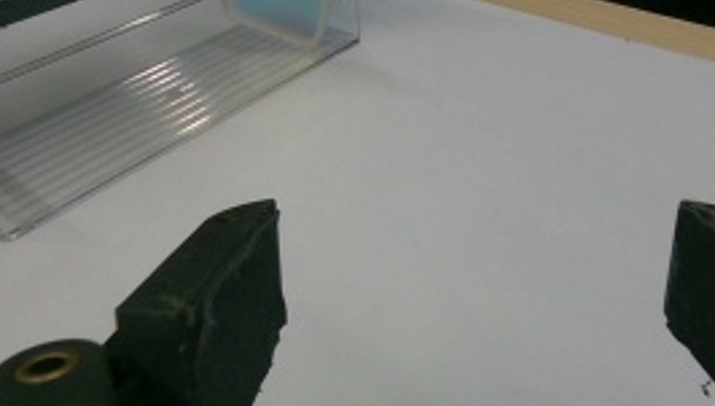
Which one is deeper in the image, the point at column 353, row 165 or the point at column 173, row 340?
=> point at column 353, row 165
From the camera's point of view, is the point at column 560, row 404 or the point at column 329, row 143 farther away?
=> point at column 329, row 143
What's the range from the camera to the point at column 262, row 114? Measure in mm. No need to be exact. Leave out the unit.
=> 355
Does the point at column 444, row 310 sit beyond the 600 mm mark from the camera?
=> no
